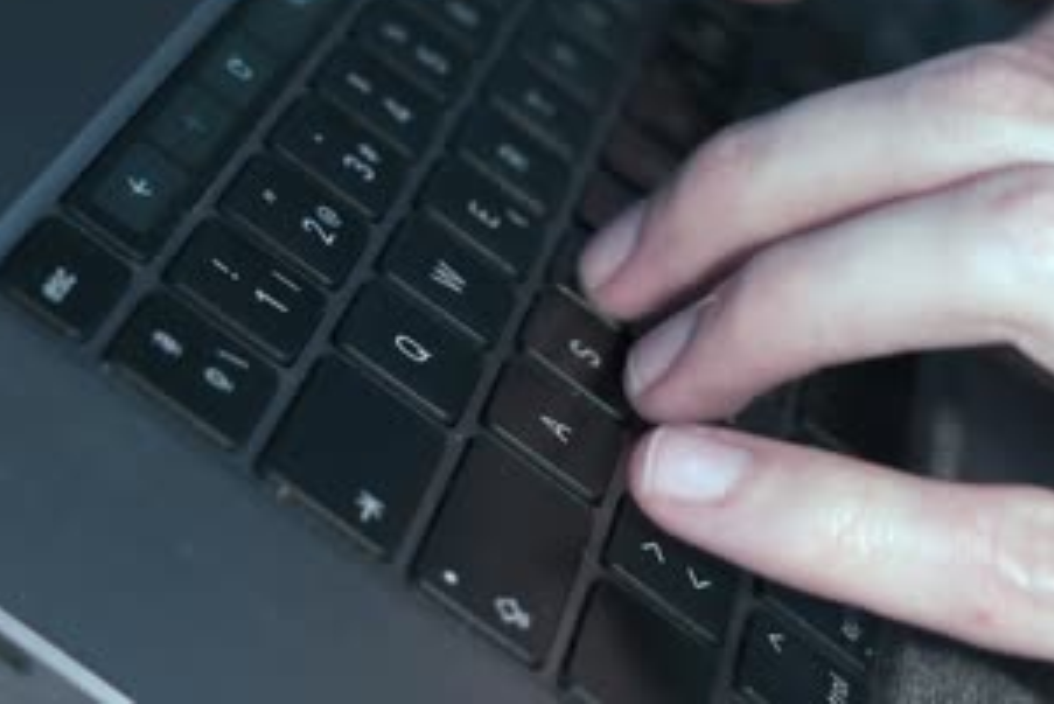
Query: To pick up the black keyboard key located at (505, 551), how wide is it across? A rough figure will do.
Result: 26 mm.
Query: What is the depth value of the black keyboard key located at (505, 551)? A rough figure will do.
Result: 282 mm.
